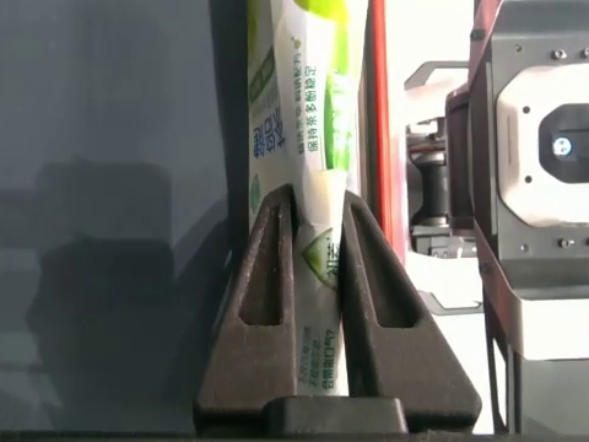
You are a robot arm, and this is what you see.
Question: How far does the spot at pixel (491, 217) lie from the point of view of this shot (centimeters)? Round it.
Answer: That's 37 cm.

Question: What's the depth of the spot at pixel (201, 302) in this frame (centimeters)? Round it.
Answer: 16 cm or so.

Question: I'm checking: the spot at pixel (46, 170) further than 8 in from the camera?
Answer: No.

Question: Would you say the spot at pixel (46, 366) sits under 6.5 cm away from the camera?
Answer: No.

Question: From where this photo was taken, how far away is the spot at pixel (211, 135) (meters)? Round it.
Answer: Somewhere near 0.16 m.

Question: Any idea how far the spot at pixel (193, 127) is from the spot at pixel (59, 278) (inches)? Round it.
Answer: roughly 3 in

